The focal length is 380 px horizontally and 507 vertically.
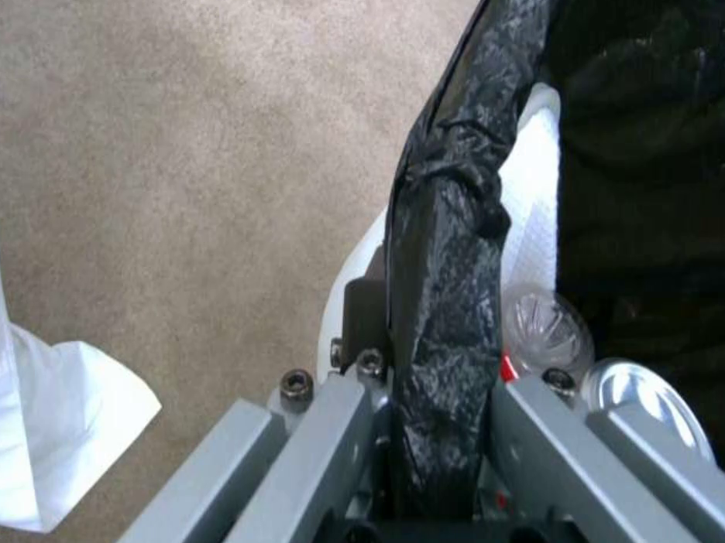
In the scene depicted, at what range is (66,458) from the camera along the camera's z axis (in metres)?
0.355

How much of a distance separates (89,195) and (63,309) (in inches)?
4.25

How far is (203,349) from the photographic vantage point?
0.444m

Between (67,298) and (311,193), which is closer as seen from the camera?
(67,298)

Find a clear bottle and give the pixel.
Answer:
[546, 330]

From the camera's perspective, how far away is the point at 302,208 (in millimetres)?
566

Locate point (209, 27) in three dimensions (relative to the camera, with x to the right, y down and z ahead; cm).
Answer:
(-24.4, -29.3, 60.5)

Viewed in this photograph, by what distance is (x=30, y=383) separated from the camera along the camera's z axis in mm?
344

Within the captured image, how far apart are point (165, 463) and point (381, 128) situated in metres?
0.523

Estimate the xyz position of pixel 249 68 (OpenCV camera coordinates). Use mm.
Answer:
(-181, -244, 605)

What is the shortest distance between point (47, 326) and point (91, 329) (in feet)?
0.122

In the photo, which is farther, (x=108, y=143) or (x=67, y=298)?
(x=108, y=143)

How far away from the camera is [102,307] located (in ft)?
1.354

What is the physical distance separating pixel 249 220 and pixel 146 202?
12.5cm

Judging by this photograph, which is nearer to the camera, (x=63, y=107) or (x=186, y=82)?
(x=63, y=107)

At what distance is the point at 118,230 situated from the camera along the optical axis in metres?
0.445

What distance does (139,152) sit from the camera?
48.4 cm

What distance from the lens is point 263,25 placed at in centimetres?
65.8
